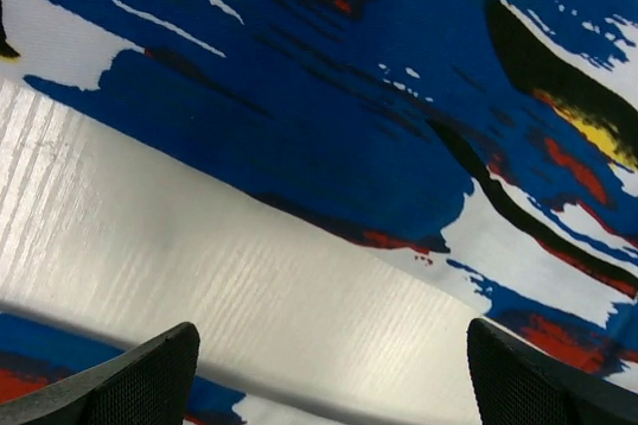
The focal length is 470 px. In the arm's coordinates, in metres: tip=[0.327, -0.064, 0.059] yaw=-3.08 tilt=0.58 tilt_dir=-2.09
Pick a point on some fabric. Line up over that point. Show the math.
Fabric: pixel (501, 139)
Going straight down, the gripper lands at: (287, 272)
Error right in the picture: about 0.095 m
Error up in the picture: about 0.050 m
Picture right, in the arm's axes = (cos(yaw), sin(yaw)) = (cos(-3.08), sin(-3.08)) = (-0.998, -0.062)
Picture up, in the arm's axes = (-sin(yaw), cos(yaw)) = (0.062, -0.998)
Move = error right * picture right + error up * picture up = 0.095 * (-0.998, -0.062) + 0.050 * (0.062, -0.998) = (-0.092, -0.056) m
Target = tip + move = (0.327, -0.064) + (-0.092, -0.056) = (0.235, -0.120) m
Length of the move = sqrt((-0.092)^2 + (-0.056)^2) = 0.108 m
Already lined up (within 0.02 m)? 0.108 >= 0.02, so no
